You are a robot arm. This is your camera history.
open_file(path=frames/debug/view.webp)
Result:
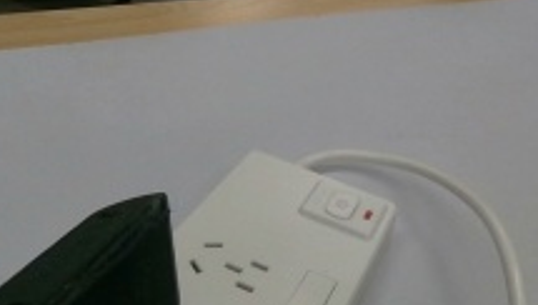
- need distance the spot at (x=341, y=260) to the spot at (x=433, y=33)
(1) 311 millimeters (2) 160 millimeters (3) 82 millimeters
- (1)
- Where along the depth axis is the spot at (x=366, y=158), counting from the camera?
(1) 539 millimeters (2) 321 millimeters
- (2)
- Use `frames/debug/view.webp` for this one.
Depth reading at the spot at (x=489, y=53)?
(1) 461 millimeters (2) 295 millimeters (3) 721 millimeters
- (1)
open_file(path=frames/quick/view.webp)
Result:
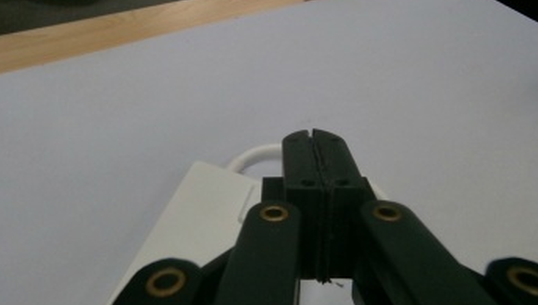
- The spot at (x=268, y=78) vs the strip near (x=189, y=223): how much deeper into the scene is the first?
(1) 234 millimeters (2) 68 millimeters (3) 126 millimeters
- (3)
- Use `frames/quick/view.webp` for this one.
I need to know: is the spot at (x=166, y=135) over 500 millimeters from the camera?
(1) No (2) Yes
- (1)
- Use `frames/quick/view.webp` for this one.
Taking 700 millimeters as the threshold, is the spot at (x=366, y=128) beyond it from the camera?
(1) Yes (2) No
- (2)
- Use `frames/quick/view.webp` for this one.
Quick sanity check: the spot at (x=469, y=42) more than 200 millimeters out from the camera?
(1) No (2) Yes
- (2)
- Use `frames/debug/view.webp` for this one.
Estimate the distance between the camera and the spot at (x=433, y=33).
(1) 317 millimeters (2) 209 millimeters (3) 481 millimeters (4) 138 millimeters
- (3)
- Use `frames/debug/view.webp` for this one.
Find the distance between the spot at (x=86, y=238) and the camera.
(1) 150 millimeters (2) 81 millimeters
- (2)
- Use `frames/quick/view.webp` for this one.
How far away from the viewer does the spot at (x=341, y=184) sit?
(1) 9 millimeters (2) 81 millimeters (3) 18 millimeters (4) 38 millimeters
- (2)
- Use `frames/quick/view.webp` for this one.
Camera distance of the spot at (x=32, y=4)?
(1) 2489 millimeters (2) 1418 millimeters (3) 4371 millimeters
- (2)
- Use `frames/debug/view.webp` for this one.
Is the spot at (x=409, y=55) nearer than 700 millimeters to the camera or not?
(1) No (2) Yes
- (2)
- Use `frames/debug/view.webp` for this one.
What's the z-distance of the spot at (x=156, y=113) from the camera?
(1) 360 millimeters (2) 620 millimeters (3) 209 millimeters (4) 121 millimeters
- (1)
